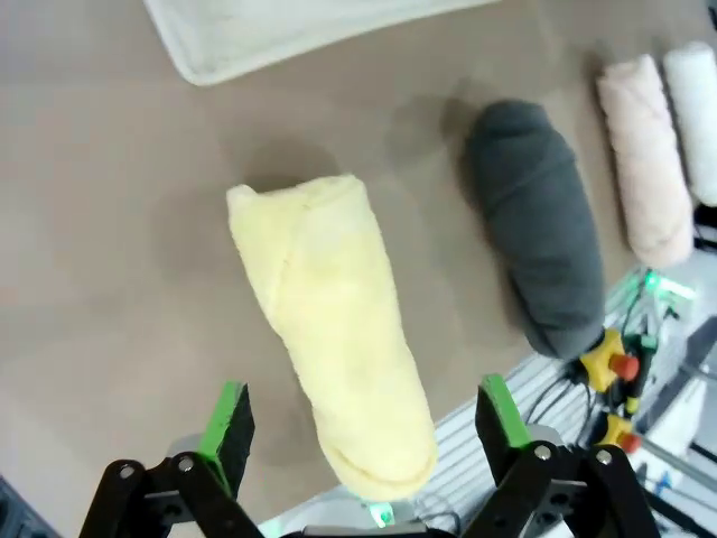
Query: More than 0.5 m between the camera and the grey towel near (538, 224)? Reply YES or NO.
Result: NO.
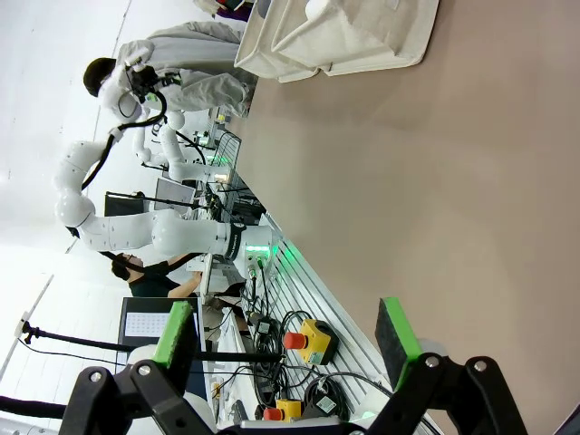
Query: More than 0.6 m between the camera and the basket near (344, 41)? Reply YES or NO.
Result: NO.
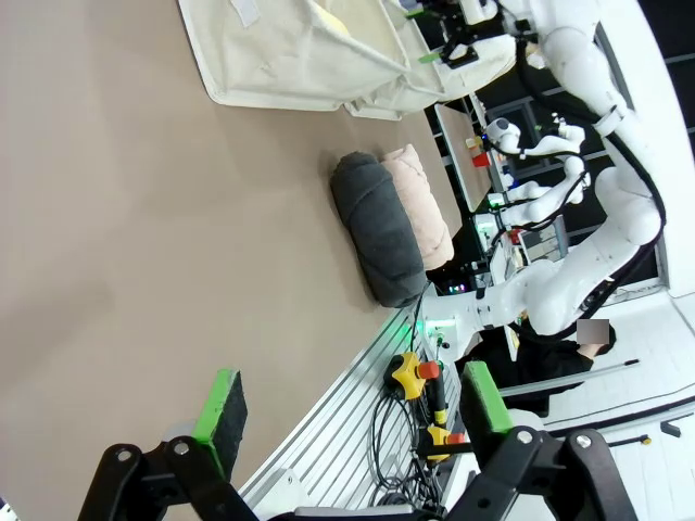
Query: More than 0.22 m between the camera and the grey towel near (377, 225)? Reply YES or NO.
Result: YES.
